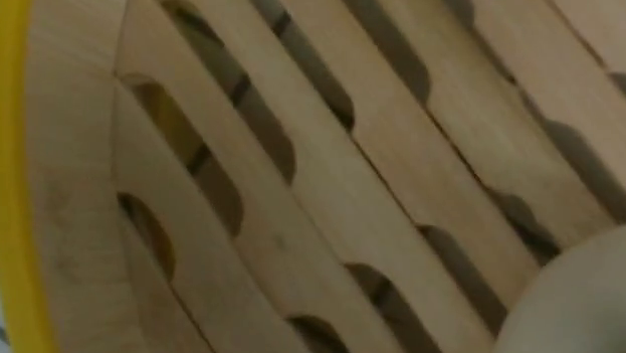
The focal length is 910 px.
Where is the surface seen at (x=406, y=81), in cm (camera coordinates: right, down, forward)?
(1.8, -1.8, 17.4)

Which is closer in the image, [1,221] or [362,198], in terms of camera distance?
[1,221]

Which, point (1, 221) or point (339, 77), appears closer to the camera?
point (1, 221)

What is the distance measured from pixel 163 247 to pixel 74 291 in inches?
1.09

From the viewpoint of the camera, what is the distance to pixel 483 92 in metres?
0.162

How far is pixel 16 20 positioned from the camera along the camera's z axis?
0.480 ft

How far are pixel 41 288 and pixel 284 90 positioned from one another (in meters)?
0.058

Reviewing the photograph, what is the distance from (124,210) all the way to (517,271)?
2.95 inches

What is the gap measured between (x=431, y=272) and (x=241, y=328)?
3.6cm

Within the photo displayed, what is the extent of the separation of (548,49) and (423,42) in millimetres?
22

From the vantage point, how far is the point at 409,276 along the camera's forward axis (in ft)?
0.525

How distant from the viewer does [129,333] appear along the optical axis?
16.4cm

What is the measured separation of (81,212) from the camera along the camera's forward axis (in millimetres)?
162

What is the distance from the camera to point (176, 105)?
18.0 centimetres

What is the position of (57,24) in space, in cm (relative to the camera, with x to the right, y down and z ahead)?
(-4.3, -2.6, 15.7)

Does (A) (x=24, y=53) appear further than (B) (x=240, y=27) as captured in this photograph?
No

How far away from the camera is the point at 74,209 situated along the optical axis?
0.160 meters

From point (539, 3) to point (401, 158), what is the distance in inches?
1.42

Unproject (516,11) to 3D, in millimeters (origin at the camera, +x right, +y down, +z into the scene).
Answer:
(36, -29, 162)

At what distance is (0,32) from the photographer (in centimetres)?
14.6

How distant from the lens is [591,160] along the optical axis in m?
0.159
